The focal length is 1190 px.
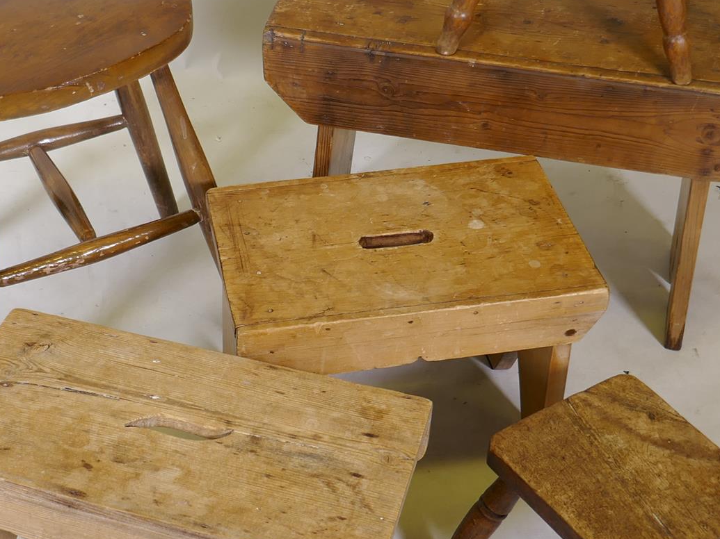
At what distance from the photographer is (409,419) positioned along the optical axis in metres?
1.73

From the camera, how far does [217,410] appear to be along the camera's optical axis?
1706 millimetres

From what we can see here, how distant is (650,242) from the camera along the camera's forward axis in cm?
269

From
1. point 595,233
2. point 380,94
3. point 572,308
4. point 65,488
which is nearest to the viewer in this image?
point 65,488

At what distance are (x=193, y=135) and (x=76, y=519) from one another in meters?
0.92

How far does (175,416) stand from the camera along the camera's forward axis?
1.69 metres

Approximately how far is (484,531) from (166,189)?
1.10m

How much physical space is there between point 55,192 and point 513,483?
3.90ft

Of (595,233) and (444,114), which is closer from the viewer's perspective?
(444,114)

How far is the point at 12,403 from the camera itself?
168 cm

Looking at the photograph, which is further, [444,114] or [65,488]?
[444,114]

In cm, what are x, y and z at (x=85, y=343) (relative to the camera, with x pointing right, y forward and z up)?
(-42, 180, -11)

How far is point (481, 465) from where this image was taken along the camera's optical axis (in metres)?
2.15

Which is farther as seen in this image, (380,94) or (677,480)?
(380,94)

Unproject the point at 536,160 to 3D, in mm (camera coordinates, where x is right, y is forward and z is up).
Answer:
(317, 2176, 198)

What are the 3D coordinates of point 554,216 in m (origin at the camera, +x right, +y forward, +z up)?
(0.33, 2.07, 0.09)

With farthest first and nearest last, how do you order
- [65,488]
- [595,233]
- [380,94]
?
[595,233] → [380,94] → [65,488]

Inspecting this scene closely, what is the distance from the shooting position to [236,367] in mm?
1786

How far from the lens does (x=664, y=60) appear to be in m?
2.19

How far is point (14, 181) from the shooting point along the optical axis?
2788mm

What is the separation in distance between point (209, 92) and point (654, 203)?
117 cm

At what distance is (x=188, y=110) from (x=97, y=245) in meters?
0.93

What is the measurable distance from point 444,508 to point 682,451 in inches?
18.2
